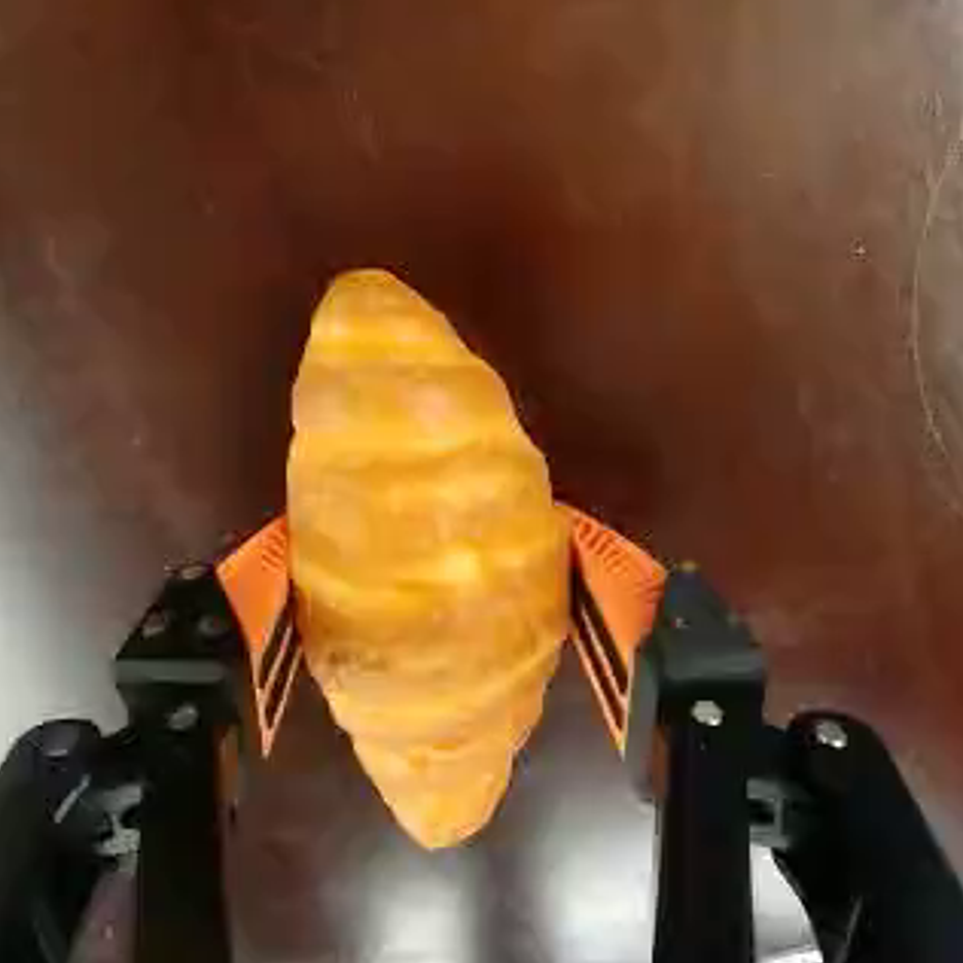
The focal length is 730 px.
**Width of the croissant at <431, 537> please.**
In reality, the croissant at <431, 537> is 6 cm wide.

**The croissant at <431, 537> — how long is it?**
At its longest, the croissant at <431, 537> measures roughly 13 cm.

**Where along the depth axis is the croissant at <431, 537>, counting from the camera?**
The croissant at <431, 537> sits 15 cm from the camera.

